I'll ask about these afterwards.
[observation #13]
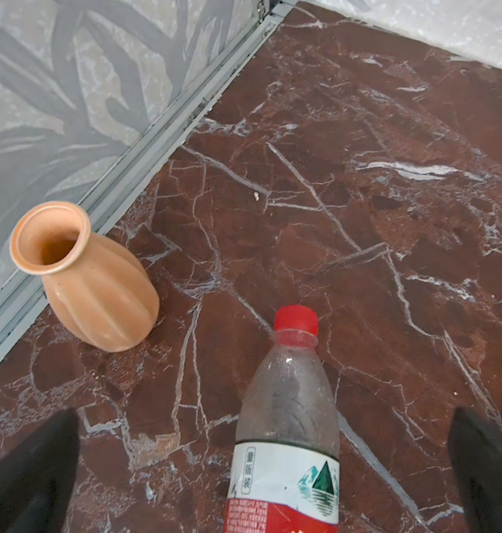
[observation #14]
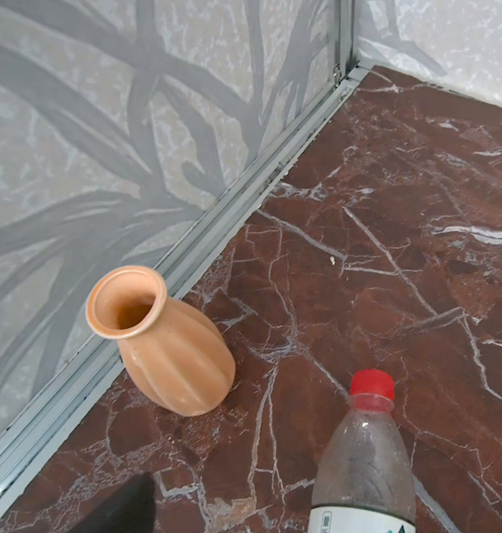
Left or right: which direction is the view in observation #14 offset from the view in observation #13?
Left.
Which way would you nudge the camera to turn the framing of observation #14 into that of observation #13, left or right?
Right.
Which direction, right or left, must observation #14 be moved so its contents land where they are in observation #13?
Left.
